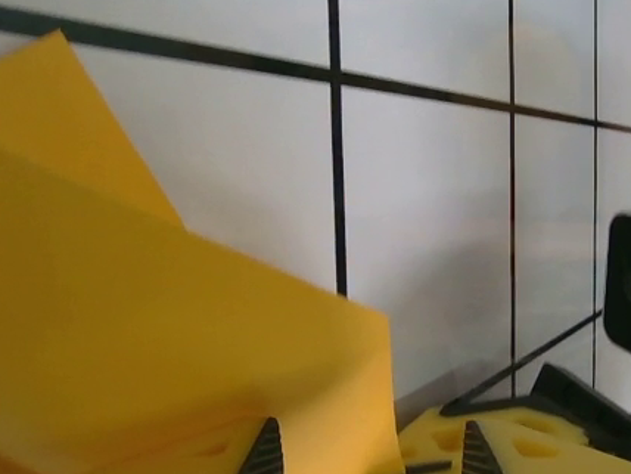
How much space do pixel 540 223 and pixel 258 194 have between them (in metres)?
0.153

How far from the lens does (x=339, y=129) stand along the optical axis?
0.143 m

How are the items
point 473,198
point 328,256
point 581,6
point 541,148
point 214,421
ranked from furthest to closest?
point 581,6, point 541,148, point 473,198, point 328,256, point 214,421

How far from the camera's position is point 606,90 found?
0.973ft

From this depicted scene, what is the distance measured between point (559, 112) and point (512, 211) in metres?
0.064

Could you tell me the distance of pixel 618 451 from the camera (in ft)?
0.463

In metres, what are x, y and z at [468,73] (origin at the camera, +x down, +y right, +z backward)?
(-0.054, 0.050, -0.188)

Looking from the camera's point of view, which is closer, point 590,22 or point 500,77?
point 500,77

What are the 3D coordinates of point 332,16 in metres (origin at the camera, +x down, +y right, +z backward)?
(-0.053, 0.004, -0.140)

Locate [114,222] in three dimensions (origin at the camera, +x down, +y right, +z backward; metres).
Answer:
(-0.002, -0.028, -0.085)

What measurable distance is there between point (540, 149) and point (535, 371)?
0.093m

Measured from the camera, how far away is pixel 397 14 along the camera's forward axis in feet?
0.520

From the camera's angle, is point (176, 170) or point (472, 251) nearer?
point (176, 170)

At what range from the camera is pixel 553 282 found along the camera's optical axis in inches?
9.83

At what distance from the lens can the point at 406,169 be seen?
164 mm

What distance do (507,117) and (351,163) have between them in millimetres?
92

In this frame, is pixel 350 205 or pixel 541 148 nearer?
pixel 350 205

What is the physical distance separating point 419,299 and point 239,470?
0.107 metres

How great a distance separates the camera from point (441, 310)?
0.182 metres

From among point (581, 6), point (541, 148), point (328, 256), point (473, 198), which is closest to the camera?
point (328, 256)

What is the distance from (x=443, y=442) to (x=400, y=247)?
5.3 centimetres

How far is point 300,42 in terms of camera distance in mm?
132

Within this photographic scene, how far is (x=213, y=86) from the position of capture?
0.116 m
